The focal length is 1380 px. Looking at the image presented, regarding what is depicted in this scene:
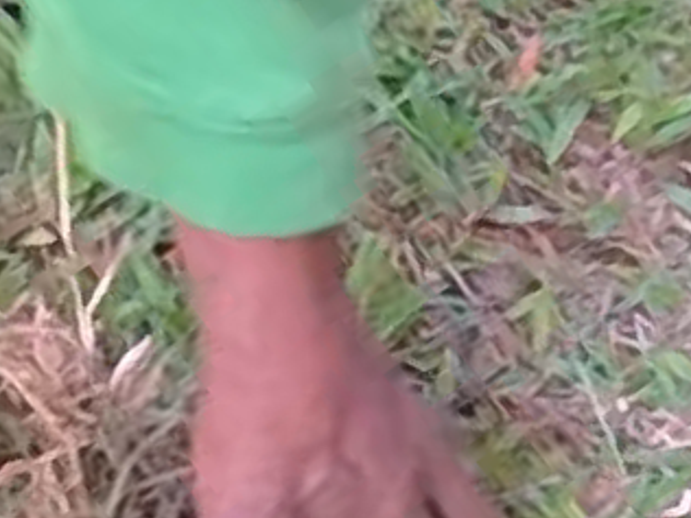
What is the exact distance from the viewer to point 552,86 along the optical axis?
65.7 centimetres

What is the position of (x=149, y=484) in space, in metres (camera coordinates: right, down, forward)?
(-0.060, 0.070, 0.442)

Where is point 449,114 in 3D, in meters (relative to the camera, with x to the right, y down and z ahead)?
(0.049, -0.068, 0.654)

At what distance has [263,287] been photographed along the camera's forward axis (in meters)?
0.38

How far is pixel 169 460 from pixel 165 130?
13.5 centimetres

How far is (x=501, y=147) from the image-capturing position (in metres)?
0.64

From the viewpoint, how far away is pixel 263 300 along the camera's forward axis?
0.38 meters

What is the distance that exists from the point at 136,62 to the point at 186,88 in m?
0.01

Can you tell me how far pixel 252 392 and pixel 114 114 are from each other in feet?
0.29

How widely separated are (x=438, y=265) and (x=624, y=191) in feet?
0.30

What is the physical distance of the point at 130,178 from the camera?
0.37m

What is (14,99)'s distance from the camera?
2.210ft

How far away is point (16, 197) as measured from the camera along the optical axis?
64.2 centimetres

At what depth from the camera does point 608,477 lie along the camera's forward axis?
54.4 cm

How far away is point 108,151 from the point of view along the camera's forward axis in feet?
1.21

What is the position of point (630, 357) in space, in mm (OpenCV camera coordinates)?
(121, 42, 578)
